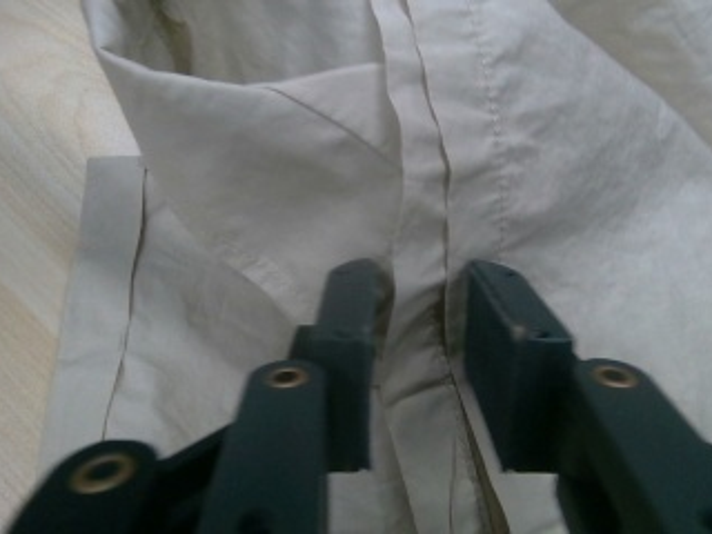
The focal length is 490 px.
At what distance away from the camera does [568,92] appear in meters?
0.103

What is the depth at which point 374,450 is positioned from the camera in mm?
131

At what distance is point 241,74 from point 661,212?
0.114m

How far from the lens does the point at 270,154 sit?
3.83 inches

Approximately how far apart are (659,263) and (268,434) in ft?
0.355

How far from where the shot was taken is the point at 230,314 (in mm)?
156

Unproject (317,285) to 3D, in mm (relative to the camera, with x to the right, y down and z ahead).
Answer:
(-9, 4, 114)

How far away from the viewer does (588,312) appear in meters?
0.108

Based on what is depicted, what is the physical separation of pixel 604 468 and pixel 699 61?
172 millimetres

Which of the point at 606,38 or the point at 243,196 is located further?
the point at 606,38

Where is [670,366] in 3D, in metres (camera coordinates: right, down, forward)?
(0.073, 0.023, 0.108)

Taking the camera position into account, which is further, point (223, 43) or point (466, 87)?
point (223, 43)

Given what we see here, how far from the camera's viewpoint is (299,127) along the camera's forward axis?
9.4cm

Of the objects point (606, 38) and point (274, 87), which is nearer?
point (274, 87)

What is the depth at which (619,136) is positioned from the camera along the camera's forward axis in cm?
11.3

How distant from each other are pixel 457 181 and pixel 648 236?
0.204ft

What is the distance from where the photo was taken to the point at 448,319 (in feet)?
0.331

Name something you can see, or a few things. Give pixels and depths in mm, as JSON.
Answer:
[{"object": "cloth", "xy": [597, 167], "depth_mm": 108}]
